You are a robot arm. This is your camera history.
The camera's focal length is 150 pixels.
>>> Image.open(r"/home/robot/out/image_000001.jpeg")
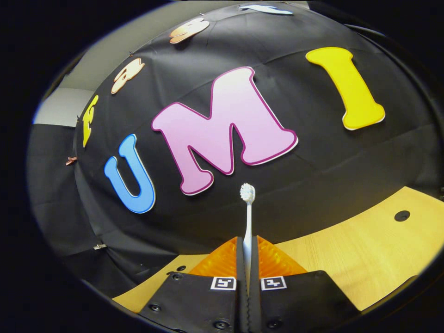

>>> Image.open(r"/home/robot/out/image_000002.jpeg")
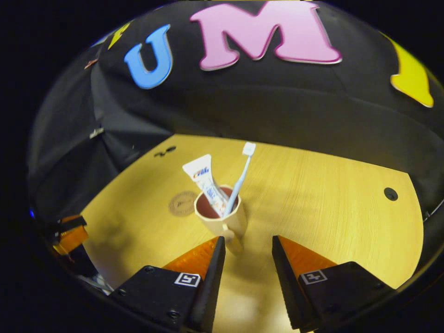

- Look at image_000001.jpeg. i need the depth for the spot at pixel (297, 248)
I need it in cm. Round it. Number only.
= 37
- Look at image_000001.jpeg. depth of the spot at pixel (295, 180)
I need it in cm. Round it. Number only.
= 37
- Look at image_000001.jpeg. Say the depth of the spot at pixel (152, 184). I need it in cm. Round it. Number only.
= 51
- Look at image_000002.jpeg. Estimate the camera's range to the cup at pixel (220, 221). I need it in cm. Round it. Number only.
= 20
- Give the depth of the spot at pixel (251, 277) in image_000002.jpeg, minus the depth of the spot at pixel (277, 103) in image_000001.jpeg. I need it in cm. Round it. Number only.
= -15
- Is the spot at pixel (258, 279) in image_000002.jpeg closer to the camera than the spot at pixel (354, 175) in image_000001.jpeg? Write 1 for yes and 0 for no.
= 1
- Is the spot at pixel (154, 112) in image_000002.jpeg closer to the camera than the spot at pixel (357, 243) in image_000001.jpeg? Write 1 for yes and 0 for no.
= 0
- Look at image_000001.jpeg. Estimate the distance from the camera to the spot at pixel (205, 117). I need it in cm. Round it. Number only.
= 40
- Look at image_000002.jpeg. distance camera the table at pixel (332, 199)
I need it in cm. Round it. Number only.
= 28
